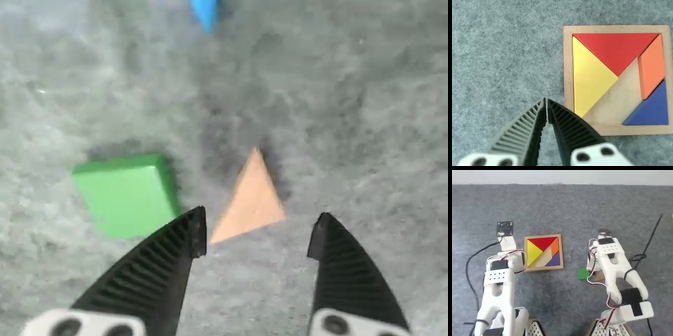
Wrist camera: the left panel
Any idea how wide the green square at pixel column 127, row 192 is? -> 36 millimetres.
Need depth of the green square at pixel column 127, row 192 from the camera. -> 121 millimetres.
